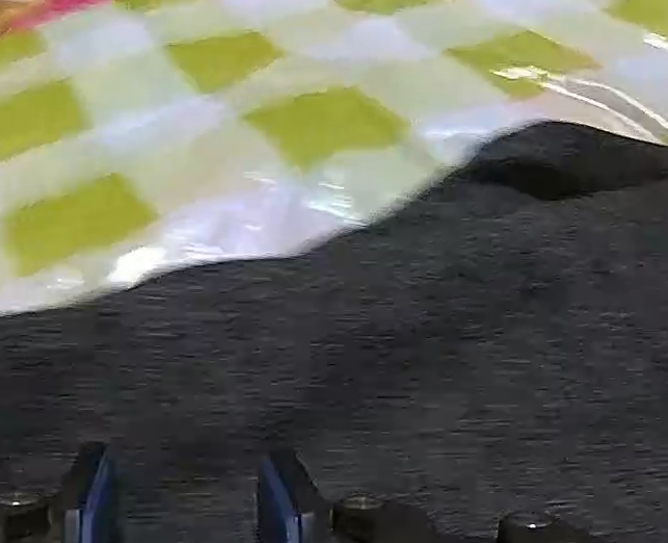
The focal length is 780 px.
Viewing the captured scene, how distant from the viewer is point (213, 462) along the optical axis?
0.158 meters

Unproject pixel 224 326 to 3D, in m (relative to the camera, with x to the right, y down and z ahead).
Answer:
(-0.025, 0.013, 0.178)

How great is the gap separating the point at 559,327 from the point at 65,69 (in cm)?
34.2

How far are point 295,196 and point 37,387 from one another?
152 millimetres

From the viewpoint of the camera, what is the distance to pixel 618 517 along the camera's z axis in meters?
0.158

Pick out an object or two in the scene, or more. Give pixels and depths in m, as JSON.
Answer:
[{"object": "dark grey pants", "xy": [438, 353], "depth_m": 0.170}, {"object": "shiny green-and-white checked cover", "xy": [179, 61], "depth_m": 0.415}]

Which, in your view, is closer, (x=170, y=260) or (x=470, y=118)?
(x=170, y=260)

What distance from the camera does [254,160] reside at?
31.8 centimetres

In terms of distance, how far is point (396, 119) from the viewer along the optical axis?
1.096ft

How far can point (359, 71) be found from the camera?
375 millimetres

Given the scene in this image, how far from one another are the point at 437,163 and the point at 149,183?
4.63 inches

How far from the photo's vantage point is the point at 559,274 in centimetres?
19.2

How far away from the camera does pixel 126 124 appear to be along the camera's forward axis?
36.4 centimetres

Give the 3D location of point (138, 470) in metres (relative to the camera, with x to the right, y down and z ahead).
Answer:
(-0.039, 0.041, 0.154)

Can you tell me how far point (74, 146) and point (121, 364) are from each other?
21.3 cm

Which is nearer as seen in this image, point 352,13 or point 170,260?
point 170,260

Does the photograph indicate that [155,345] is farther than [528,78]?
No

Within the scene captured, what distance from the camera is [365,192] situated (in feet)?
0.959
